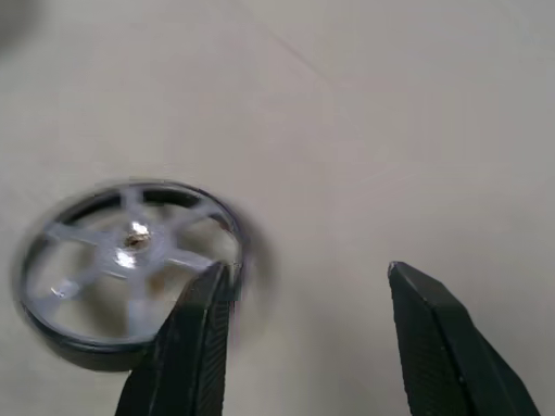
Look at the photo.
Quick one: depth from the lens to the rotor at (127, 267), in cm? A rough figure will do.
The rotor at (127, 267) is at a depth of 14 centimetres.
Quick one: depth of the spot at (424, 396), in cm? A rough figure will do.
The spot at (424, 396) is at a depth of 8 centimetres.
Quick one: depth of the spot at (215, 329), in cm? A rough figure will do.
The spot at (215, 329) is at a depth of 8 centimetres.
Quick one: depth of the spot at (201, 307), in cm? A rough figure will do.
The spot at (201, 307) is at a depth of 8 centimetres.
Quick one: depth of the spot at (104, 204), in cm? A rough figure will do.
The spot at (104, 204) is at a depth of 16 centimetres.
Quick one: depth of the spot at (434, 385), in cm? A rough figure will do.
The spot at (434, 385) is at a depth of 7 centimetres.
